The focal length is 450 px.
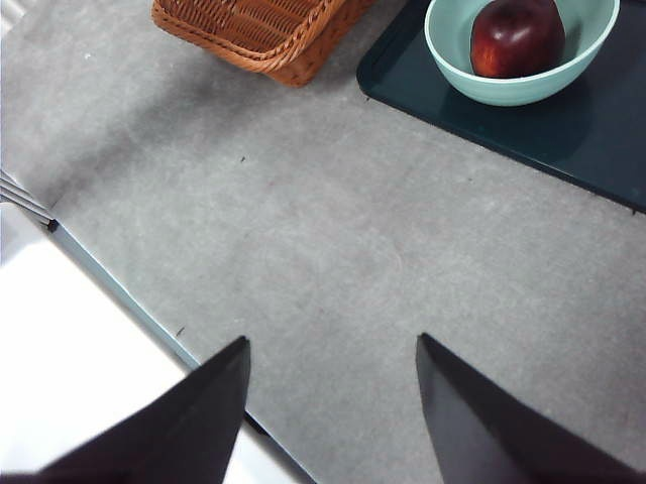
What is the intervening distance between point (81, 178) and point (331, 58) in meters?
0.279

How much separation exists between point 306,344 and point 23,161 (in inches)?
16.05

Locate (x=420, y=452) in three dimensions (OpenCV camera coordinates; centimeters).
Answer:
(5.3, 12.6, 27.2)

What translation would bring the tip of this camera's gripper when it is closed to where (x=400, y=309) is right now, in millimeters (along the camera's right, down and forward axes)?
(46, 17, 186)

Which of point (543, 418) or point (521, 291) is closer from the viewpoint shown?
point (543, 418)

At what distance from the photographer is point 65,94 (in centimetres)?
53.3

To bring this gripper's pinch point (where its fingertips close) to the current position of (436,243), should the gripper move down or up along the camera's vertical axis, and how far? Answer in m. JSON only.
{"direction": "up", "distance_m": 0.028}

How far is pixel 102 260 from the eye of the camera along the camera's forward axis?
0.414 metres

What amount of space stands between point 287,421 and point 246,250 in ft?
0.443

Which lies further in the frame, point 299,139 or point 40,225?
point 40,225

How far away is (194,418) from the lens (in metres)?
0.085

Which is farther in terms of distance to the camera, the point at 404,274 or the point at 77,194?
the point at 77,194

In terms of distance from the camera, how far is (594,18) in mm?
300

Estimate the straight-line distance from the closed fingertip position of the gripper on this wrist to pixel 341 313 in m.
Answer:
0.199

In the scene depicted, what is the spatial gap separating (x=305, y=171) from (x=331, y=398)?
0.594 feet

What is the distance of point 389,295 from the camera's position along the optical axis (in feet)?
1.031

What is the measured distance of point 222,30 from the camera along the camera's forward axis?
47.4 centimetres

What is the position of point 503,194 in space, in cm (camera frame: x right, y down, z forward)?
(12.0, -3.2, 31.8)

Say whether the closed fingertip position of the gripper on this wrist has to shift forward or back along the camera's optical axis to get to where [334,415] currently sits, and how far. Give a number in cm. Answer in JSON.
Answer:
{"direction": "forward", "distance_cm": 17.3}

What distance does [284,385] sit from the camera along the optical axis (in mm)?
314

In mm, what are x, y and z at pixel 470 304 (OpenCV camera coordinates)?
(91, 41, 296)

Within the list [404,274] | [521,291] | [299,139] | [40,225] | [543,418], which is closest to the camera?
[543,418]

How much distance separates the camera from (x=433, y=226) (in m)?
0.324

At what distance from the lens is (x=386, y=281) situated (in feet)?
1.046

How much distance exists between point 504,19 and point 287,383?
283 mm

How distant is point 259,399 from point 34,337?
23.3cm

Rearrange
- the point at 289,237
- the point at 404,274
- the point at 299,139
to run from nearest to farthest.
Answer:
the point at 404,274 → the point at 289,237 → the point at 299,139
